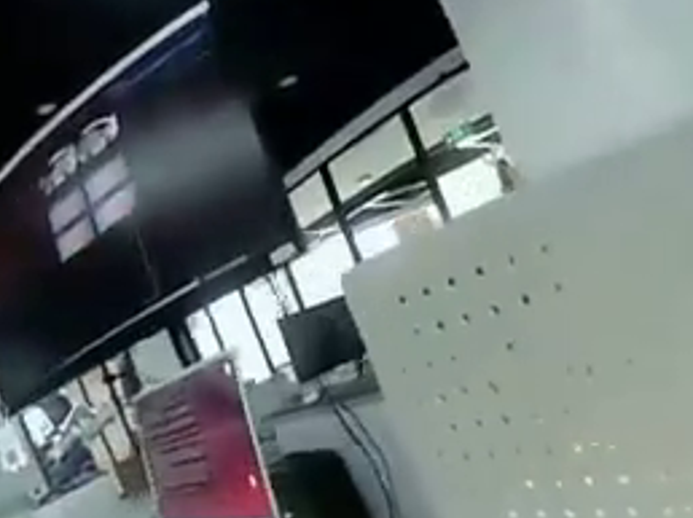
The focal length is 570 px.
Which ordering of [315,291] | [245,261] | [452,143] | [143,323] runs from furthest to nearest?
[315,291], [452,143], [143,323], [245,261]

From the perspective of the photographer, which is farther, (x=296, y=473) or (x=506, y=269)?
(x=296, y=473)

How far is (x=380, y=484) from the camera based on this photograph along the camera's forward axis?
241.1 cm

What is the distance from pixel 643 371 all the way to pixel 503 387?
0.104m

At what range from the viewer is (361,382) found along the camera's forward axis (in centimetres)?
273.9

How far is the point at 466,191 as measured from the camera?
4.036m

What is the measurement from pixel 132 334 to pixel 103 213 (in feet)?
0.536

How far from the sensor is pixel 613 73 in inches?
94.29

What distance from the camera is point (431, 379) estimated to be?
0.415 meters

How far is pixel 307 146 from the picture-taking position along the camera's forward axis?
4906 mm

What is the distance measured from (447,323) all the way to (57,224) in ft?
1.965

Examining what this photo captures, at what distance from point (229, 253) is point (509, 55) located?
2538 millimetres

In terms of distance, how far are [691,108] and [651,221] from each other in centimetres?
256.5

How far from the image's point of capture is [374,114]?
440.5cm

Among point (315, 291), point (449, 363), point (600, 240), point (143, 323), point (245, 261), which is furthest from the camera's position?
point (315, 291)

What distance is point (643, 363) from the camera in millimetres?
283

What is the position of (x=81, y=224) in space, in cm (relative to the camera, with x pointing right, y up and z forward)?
(-36.0, 6.1, 71.6)

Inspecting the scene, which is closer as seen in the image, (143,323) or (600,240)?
(600,240)

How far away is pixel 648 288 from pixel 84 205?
0.684 m

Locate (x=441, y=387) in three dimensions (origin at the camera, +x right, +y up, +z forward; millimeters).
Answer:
(70, -95, 409)

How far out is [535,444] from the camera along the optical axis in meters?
0.353

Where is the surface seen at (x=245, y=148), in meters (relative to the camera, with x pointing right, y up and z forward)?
(-0.115, 0.126, 0.631)

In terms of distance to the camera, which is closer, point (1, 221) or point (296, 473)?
point (1, 221)
